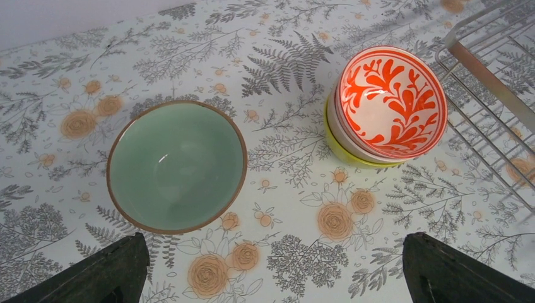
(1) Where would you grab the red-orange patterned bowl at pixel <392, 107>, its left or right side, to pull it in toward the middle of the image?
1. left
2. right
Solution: 1
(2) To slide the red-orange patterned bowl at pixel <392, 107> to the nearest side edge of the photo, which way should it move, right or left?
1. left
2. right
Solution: 2
